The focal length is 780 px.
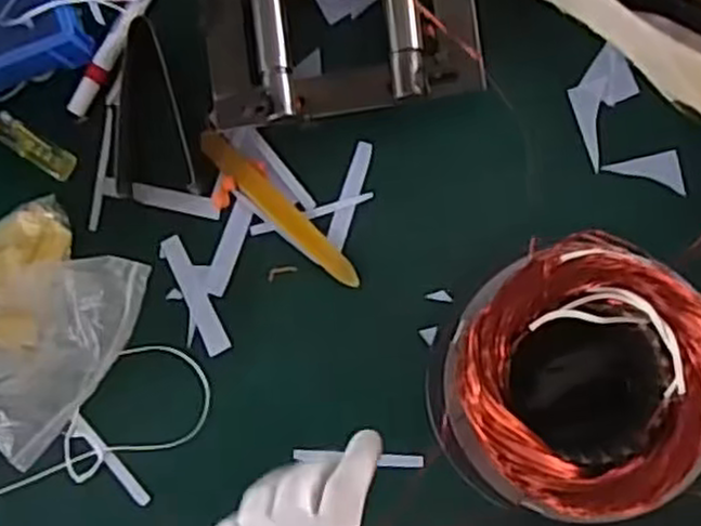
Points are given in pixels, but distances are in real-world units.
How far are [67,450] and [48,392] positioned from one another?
0.237 ft

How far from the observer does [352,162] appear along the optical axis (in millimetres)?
606

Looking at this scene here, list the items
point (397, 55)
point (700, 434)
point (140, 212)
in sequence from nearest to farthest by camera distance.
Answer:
point (700, 434) → point (397, 55) → point (140, 212)

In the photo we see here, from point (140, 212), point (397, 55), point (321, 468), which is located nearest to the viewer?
point (321, 468)

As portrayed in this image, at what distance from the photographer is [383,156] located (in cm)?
60.4

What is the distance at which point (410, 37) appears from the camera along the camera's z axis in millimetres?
560

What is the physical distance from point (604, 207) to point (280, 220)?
9.60 inches

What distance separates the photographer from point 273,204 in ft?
2.000

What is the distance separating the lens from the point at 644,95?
0.576 m

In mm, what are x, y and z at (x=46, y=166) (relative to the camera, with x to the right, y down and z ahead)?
(-240, -75, 630)

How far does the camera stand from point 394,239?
0.610m

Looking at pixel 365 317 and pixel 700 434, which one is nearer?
pixel 700 434

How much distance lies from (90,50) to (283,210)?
0.197 m

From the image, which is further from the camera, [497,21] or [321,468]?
[497,21]

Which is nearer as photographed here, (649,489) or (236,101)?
(649,489)

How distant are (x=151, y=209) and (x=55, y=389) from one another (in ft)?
0.513

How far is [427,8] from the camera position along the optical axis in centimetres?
57.8

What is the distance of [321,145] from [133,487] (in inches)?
12.01

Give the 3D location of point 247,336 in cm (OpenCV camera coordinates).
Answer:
(-8.0, 5.8, 60.9)

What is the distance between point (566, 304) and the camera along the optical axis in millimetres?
401

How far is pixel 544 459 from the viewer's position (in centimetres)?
39.8

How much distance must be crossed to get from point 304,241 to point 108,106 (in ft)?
0.617

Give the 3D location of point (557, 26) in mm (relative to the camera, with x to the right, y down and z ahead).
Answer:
(152, -172, 588)
